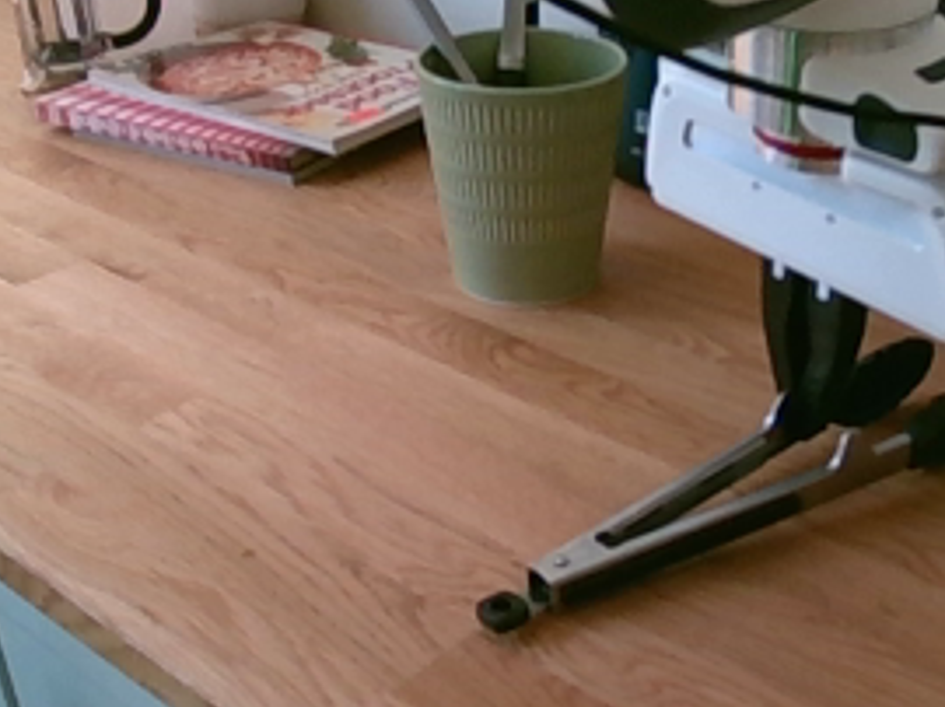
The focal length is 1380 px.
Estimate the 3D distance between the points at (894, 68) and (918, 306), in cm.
9.9
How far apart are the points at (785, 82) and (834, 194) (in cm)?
6.2
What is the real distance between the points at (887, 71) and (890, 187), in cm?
4.6
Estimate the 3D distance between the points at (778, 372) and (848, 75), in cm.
18.0
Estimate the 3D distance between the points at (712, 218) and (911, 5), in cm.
15.3
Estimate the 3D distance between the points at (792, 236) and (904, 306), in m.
0.066
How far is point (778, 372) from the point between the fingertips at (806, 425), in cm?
3.4
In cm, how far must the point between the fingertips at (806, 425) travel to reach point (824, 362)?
5.4
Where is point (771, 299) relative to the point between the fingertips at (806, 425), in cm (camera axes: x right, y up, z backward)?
-2.2, 6.1, 3.2
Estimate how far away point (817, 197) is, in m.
0.606
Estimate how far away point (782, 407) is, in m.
0.690
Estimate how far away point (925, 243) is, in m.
0.565
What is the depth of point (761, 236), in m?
0.641
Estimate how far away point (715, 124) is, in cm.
63.7
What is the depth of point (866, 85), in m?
0.541
